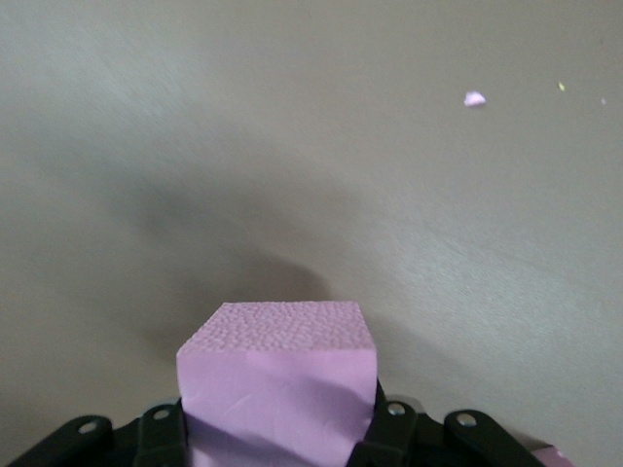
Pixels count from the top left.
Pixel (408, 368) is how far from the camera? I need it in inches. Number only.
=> 8.0
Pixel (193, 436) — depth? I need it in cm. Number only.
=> 11.6
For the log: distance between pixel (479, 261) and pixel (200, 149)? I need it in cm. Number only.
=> 16.4
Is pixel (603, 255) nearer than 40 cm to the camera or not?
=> yep
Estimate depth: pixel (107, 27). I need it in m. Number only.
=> 0.209
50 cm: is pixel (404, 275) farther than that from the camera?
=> nope
